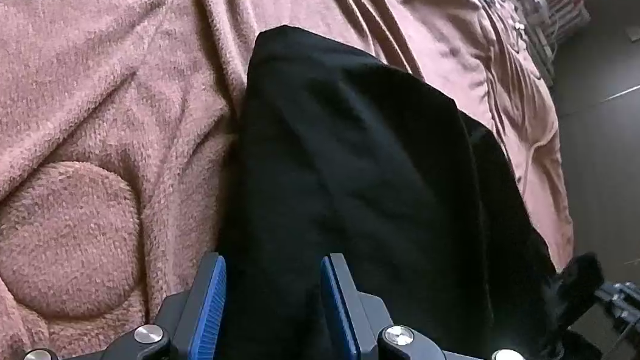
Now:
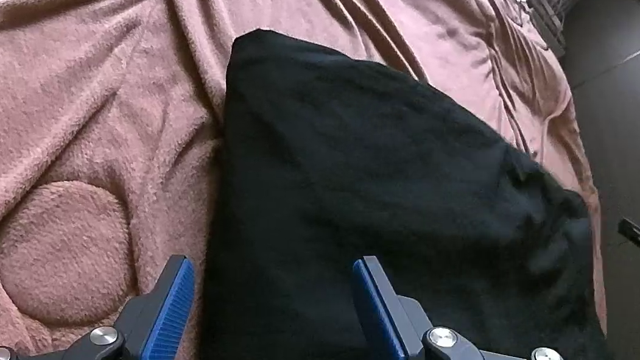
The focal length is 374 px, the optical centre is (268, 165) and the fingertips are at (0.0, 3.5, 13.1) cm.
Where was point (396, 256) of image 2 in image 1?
[398, 266]
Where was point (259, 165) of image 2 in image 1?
[276, 166]
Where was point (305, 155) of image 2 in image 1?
[324, 159]
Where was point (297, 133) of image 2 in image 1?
[317, 136]
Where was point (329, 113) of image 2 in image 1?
[349, 118]
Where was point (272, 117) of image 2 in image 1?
[293, 117]
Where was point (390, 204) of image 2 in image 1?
[399, 214]
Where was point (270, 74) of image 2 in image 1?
[293, 72]
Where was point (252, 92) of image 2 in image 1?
[274, 89]
